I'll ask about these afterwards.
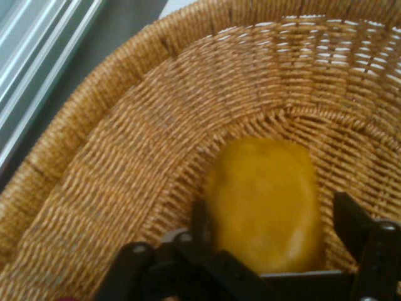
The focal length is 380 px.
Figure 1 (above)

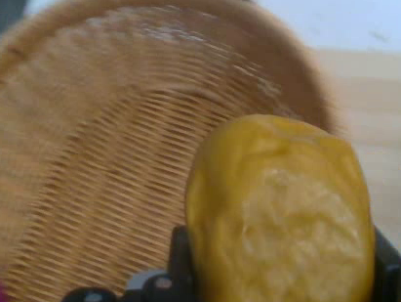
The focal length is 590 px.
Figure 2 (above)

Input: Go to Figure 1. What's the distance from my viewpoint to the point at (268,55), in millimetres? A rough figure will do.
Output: 240
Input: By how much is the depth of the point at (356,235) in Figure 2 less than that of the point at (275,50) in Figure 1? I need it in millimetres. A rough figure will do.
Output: 90
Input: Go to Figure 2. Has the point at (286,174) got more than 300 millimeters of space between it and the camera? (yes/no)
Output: No.
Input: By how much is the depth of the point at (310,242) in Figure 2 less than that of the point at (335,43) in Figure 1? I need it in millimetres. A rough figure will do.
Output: 83
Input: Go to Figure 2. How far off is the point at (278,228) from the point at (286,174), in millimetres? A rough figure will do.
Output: 14
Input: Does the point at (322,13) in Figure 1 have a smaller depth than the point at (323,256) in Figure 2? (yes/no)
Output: No.
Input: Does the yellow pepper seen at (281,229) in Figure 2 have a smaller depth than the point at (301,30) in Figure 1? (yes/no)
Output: Yes.
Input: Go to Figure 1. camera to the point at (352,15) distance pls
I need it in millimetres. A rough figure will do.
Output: 215
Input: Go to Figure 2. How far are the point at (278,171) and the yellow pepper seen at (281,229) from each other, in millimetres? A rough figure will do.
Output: 15
